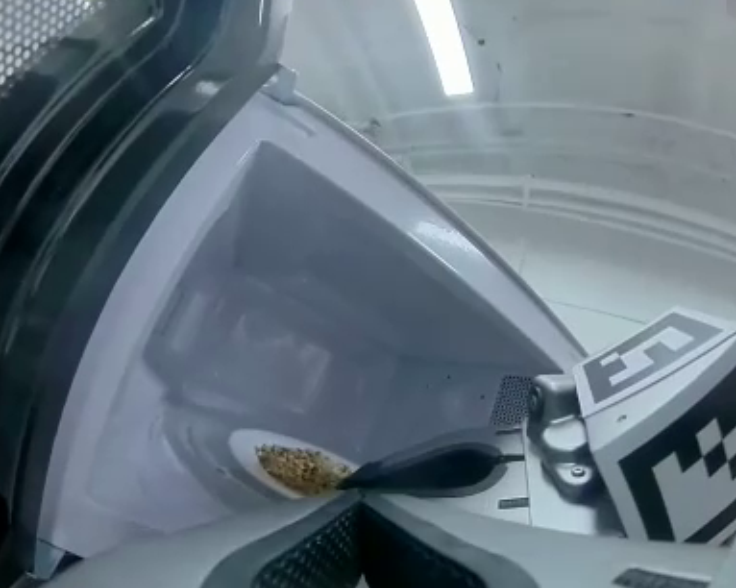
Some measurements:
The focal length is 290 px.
Q1. What is the distance between the camera and pixel [481, 171], in metres?
A1. 2.75m.

Q2. In this picture, how far from the camera is pixel [187, 181], in metres?
A2. 0.11m.

Q3. Quick one: depth of pixel [252, 246], in metres?
A3. 0.27m.

Q4. Is it pixel [441, 171] or pixel [577, 122] that's farther from the camera?
A4. Pixel [441, 171].

Q5. For this image, determine the depth of pixel [431, 166]. Give it in metres.
A5. 2.92m.

